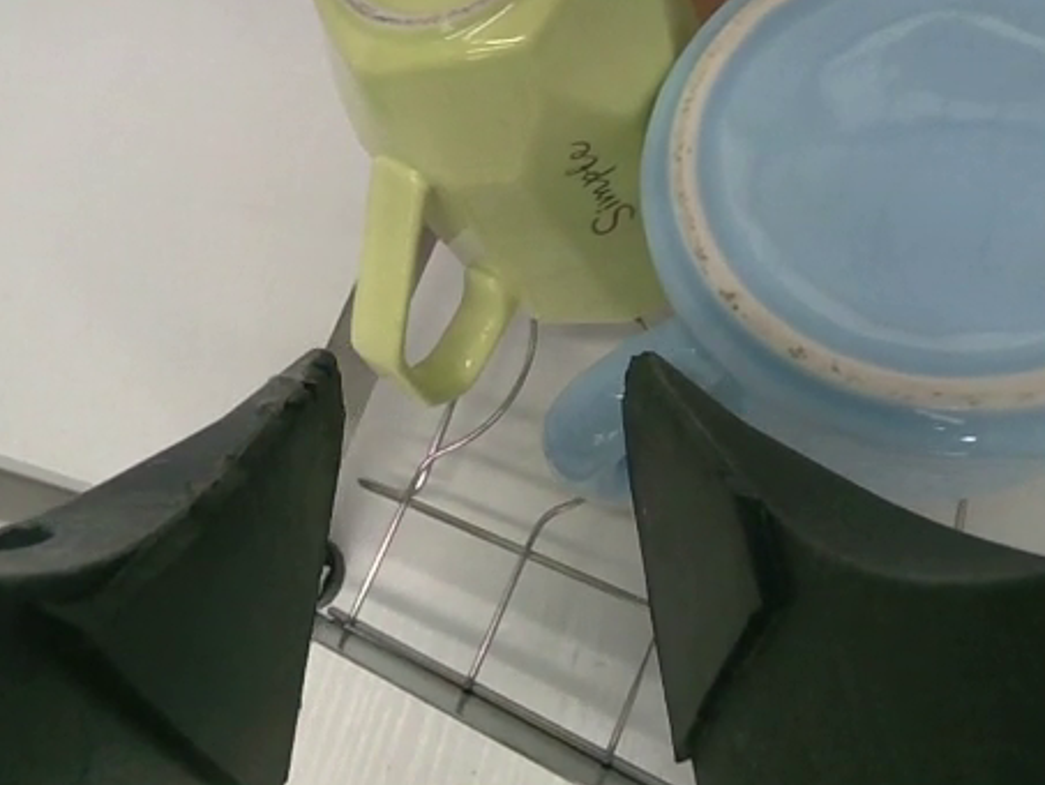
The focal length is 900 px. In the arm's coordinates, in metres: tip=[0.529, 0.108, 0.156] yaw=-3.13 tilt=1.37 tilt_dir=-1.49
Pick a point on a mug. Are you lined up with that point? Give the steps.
Mug: pixel (506, 12)
Spot straight below the gripper: (629, 532)
Gap right in the image ≈ 0.012 m, ignoring height (the point only appears left of the landing spot because of the viewpoint)
Gap up in the image ≈ 0.057 m
Image right, in the arm's axes = (cos(yaw), sin(yaw)) = (cos(-3.13), sin(-3.13)) = (-1.000, -0.012)
Image up, in the arm's axes = (-sin(yaw), cos(yaw)) = (0.012, -1.000)
Move = gap right × image right + gap up × image up = 0.012 × (-1.000, -0.012) + 0.057 × (0.012, -1.000) = (-0.011, -0.057) m
New position = tip + move = (0.529, 0.108) + (-0.011, -0.057) = (0.518, 0.051) m
Distance to move = √((-0.011)² + (-0.057)²) = 0.058 m
Lined up (within 0.02 m)? 0.058 ≥ 0.02, so no
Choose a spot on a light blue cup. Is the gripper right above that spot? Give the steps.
Light blue cup: pixel (937, 151)
Spot straight below the gripper: (629, 532)
Gap right in the image ≈ 0.077 m
Gap up in the image ≈ 0.031 m
Image right, in the arm's axes = (cos(yaw), sin(yaw)) = (cos(-3.13), sin(-3.13)) = (-1.000, -0.012)
Image up, in the arm's axes = (-sin(yaw), cos(yaw)) = (0.012, -1.000)
Move = gap right × image right + gap up × image up = 0.077 × (-1.000, -0.012) + 0.031 × (0.012, -1.000) = (-0.077, -0.032) m
New position = tip + move = (0.529, 0.108) + (-0.077, -0.032) = (0.452, 0.076) m
Distance to move = √((-0.077)² + (-0.032)²) = 0.083 m
Lined up (within 0.02 m)? 0.083 ≥ 0.02, so no
